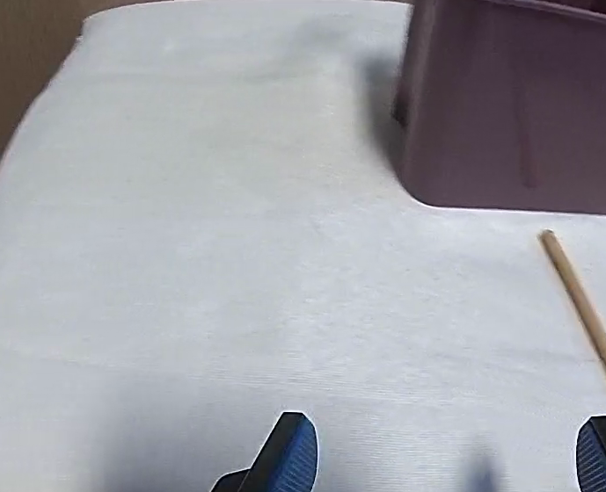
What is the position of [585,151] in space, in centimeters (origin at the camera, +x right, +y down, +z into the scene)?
(11.6, -4.2, 20.2)

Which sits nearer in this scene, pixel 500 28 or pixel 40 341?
pixel 500 28

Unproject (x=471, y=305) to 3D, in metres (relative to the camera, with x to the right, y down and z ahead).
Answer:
(0.065, 0.023, 0.201)

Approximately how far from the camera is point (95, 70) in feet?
1.013

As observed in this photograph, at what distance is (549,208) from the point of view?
0.759ft

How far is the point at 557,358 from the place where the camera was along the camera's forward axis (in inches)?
7.27

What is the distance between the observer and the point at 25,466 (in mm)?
162

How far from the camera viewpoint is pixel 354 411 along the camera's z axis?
17.5cm

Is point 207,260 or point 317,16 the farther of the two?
point 317,16

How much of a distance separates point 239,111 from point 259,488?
0.718ft

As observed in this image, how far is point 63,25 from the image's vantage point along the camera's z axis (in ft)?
1.244

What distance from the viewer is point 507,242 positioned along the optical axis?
0.221 m

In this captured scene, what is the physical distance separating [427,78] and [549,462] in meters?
0.146

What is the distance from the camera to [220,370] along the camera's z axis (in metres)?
0.185

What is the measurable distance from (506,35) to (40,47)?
381mm

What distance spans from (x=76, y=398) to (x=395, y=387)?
0.115 m

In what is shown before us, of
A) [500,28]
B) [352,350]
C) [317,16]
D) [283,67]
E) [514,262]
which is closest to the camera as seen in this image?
[500,28]

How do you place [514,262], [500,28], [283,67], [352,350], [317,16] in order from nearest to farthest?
[500,28]
[352,350]
[514,262]
[283,67]
[317,16]

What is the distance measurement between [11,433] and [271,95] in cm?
20.6

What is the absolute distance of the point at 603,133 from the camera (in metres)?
0.193

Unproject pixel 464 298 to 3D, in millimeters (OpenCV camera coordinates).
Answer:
(63, 20, 203)

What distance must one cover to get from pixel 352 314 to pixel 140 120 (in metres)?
0.159
